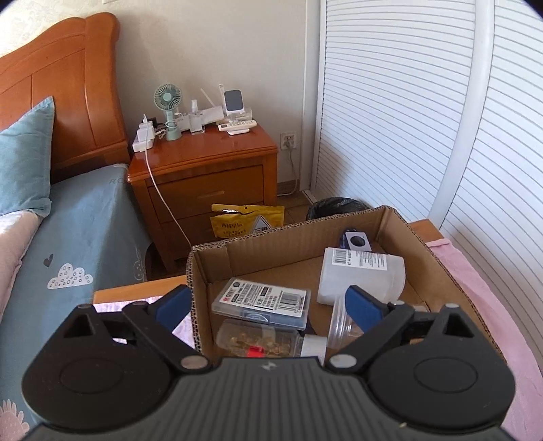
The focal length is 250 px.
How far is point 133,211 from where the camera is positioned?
0.724 m

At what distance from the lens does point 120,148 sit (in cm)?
75.0

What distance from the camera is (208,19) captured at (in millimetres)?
728

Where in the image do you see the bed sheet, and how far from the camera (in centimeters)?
[78, 244], 47.7 centimeters

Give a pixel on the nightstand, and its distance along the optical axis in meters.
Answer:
(210,170), 0.742 meters

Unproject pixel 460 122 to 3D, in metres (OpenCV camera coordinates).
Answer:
(0.429, -0.235, 0.407)

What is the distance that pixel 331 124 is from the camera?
103.3cm

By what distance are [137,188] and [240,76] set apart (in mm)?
646

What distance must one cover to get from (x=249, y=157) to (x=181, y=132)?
311 millimetres

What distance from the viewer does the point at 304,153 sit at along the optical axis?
1259mm

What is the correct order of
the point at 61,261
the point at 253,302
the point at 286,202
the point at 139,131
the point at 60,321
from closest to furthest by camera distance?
1. the point at 253,302
2. the point at 60,321
3. the point at 61,261
4. the point at 139,131
5. the point at 286,202

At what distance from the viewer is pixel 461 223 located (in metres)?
0.478

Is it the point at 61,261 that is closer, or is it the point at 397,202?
the point at 61,261

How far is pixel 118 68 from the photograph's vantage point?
2.363ft

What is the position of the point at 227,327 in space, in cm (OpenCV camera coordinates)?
(-3.5, 8.5, 20.4)

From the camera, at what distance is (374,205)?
0.886m

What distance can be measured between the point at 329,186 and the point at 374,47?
2.301ft

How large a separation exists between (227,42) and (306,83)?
0.407 m

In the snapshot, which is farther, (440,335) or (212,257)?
(212,257)
